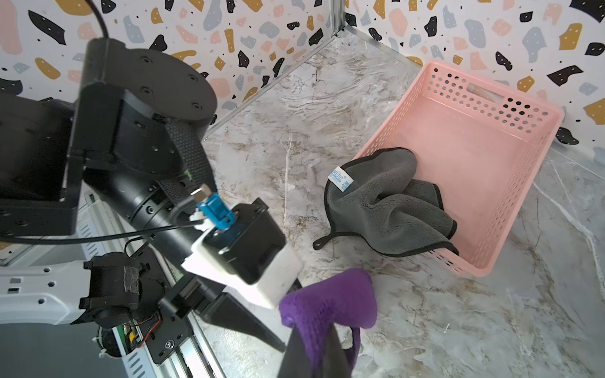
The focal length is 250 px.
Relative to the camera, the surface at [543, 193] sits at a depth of 44 centimetres.
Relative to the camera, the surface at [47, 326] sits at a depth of 49 centimetres.
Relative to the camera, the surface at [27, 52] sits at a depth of 41 centimetres.
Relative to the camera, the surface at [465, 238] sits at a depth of 42 centimetres.
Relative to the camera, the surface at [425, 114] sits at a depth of 55 centimetres.
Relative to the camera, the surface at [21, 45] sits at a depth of 41 centimetres.
